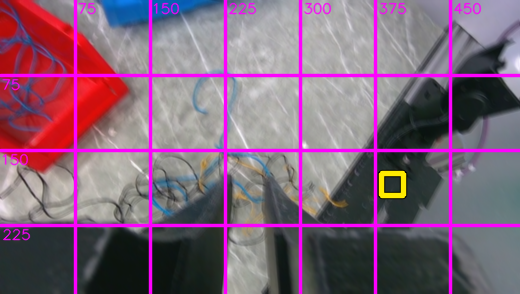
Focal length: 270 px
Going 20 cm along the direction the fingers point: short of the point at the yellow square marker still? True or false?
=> false
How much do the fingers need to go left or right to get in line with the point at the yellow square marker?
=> 20.3 cm right
